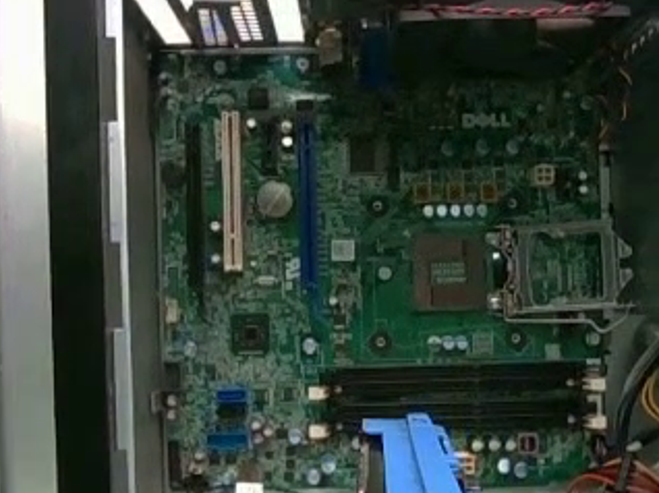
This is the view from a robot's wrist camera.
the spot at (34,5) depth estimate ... 482 millimeters
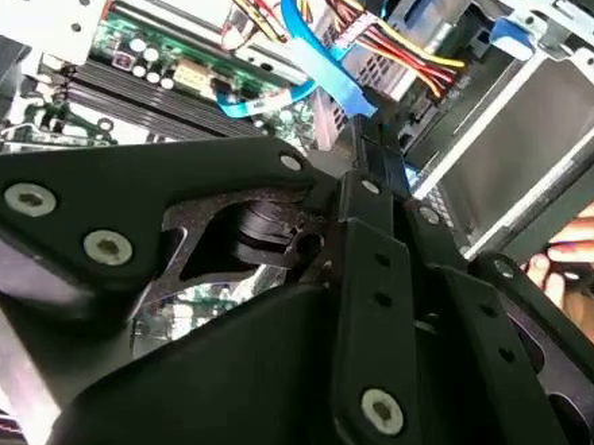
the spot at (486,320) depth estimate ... 90 millimeters
